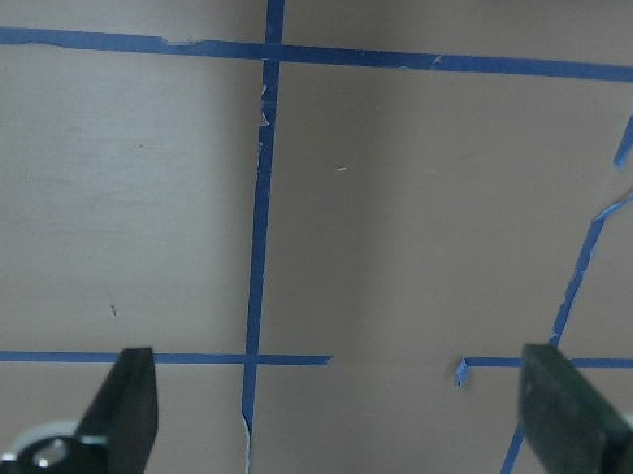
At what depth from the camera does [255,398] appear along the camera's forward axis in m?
0.491

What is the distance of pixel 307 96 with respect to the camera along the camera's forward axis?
367mm

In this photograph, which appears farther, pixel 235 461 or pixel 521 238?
pixel 235 461

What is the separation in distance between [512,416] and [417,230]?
8.37 inches

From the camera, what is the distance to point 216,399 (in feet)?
1.598

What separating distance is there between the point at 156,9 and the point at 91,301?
208mm

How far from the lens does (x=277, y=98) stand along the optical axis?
0.365m

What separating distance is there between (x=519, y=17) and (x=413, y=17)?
2.48 inches

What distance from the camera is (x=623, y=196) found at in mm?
428

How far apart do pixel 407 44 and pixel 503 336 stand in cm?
24.7

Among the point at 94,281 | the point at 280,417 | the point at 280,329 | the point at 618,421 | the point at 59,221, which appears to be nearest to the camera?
the point at 618,421

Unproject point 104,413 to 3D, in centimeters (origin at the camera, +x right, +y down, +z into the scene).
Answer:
(-3.9, 3.3, 11.3)

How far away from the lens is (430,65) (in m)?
0.366

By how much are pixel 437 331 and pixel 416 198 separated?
119 mm

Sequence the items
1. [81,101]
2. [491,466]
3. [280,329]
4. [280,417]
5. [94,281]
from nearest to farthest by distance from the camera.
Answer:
[81,101] < [94,281] < [280,329] < [280,417] < [491,466]

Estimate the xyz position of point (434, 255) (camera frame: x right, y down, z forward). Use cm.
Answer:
(8.4, 1.3, 43.7)

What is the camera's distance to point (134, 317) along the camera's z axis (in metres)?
0.436

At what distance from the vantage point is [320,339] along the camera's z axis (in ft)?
1.531

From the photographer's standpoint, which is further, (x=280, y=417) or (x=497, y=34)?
(x=280, y=417)

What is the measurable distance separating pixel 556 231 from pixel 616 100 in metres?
0.098

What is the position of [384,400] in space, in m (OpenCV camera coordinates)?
(0.055, 0.134, 0.506)

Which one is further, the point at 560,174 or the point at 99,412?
the point at 560,174

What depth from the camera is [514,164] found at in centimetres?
40.6
